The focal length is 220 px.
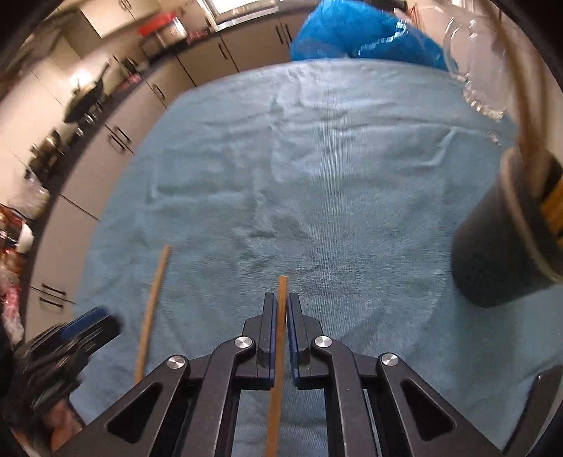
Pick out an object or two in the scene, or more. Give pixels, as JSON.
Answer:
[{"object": "dark round utensil holder", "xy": [499, 246]}]

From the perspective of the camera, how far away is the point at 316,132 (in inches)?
7.91

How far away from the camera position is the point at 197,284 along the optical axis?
160 millimetres

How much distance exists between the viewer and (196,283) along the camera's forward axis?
161 millimetres

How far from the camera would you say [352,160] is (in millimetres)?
175

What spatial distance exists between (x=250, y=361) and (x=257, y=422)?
0.078 meters

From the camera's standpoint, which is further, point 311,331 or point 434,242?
point 434,242

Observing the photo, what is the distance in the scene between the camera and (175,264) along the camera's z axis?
0.580 feet

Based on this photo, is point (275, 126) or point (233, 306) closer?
point (233, 306)

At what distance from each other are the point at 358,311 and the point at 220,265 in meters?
0.107

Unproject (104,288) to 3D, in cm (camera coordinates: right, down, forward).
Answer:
(-21.7, 5.5, 20.3)

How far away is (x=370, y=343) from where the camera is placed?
113mm

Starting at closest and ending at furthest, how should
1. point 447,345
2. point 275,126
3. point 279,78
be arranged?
point 447,345 → point 275,126 → point 279,78

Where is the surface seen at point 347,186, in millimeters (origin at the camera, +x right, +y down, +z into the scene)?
(58, -47, 167)

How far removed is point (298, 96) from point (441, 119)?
0.185 metres

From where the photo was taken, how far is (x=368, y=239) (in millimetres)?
145

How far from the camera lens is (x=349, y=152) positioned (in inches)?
7.08

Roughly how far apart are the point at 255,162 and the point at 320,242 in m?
0.108
